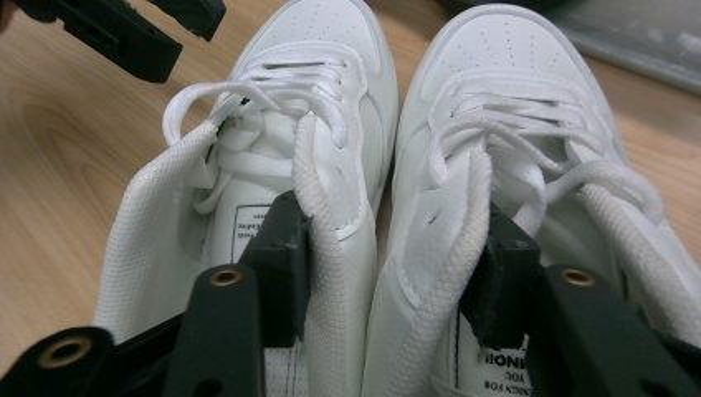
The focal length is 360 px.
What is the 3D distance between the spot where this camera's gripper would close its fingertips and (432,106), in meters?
0.069

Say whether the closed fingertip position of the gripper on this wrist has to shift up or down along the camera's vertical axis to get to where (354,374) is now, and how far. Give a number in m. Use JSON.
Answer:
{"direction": "down", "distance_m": 0.040}

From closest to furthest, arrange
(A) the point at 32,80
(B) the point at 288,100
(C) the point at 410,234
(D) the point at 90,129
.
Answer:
(C) the point at 410,234 < (B) the point at 288,100 < (D) the point at 90,129 < (A) the point at 32,80

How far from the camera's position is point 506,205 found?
0.338 feet

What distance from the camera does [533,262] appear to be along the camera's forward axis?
74 mm

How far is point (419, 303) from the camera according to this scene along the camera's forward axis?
0.277ft

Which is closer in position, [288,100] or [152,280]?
[152,280]

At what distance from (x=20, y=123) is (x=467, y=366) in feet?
1.076

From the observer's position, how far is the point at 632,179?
3.20 inches

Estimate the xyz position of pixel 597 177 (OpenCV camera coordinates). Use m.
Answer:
(0.058, -0.005, 0.084)

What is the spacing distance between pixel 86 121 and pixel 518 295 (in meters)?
0.294

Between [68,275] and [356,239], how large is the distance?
186 millimetres

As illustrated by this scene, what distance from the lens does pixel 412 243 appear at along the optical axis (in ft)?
0.311

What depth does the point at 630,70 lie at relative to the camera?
0.750ft

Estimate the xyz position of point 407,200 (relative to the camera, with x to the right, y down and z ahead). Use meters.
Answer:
(0.021, 0.001, 0.132)

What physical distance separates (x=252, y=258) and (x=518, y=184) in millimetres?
70

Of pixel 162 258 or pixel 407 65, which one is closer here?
pixel 162 258

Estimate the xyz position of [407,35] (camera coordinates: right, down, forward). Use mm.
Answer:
(43, -121, 266)

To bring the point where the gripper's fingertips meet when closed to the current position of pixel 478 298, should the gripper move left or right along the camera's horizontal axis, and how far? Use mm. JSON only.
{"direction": "right", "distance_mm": 20}

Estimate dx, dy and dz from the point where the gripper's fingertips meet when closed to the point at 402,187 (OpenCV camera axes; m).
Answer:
(0.014, -0.011, 0.041)

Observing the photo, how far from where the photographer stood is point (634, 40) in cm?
23.6

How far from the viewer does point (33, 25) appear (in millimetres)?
315

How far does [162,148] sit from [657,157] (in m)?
0.296

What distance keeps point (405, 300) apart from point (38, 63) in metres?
0.359

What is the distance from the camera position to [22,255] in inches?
8.06

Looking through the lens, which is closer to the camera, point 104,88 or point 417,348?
point 417,348

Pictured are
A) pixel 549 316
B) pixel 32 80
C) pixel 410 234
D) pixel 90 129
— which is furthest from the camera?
pixel 32 80
